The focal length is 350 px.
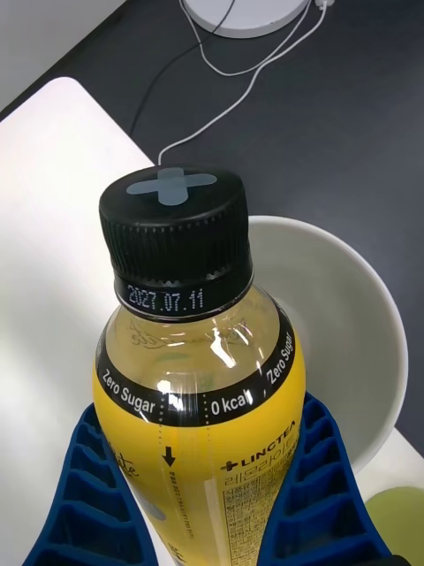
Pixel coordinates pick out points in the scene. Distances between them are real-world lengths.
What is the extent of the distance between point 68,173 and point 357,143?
1128 millimetres

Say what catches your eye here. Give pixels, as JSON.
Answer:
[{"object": "bottle", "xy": [198, 372]}]

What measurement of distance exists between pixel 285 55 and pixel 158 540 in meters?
1.639

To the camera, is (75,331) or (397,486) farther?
(75,331)

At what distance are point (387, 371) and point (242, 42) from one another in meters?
1.610

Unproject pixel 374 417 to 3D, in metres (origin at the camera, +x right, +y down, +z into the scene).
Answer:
(0.122, 0.097, 0.252)

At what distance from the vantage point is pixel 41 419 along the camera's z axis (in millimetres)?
499

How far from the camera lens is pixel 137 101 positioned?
145.0 cm

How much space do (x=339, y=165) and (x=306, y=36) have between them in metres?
0.599

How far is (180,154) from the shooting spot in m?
1.369

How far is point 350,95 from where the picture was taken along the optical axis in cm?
133.6

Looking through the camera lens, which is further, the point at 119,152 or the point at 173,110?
the point at 173,110

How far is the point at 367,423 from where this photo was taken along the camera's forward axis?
257 mm

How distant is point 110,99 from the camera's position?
1472 millimetres

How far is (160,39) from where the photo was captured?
1498 mm

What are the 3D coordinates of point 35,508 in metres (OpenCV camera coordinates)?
(-0.239, 0.310, 0.476)

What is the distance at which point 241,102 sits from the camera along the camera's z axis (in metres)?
1.383

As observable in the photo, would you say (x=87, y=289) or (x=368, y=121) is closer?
(x=87, y=289)
